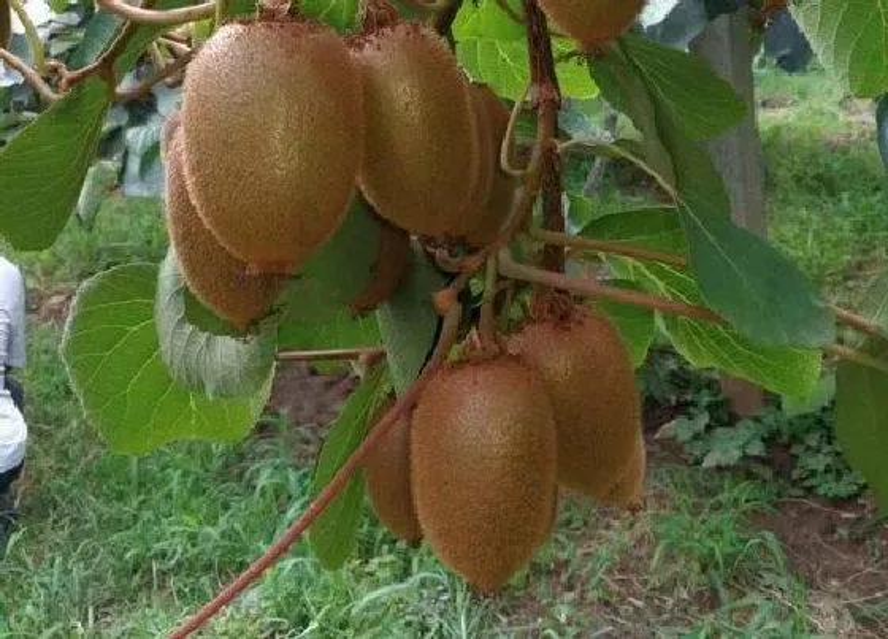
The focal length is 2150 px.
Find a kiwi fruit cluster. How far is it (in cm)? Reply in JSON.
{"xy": [324, 154], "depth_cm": 59.5}
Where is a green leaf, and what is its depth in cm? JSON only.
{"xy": [734, 248], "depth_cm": 68.6}
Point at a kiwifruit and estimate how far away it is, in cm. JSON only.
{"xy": [271, 140], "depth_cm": 59.2}
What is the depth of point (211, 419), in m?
0.868
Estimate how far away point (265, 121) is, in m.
0.594
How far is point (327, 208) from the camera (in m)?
0.599
